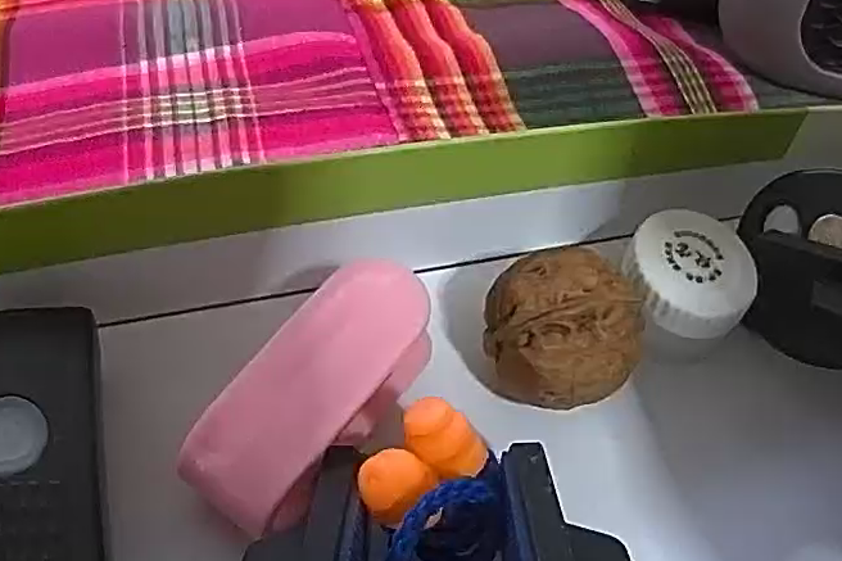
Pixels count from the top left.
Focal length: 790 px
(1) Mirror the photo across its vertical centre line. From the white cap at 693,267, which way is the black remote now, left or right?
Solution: right
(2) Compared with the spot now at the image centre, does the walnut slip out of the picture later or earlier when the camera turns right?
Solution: later
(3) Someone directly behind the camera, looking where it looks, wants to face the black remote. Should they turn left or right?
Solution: left
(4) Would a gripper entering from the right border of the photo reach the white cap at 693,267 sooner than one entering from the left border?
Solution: yes
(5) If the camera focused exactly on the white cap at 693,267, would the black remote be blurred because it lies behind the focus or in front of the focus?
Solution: in front of the focus
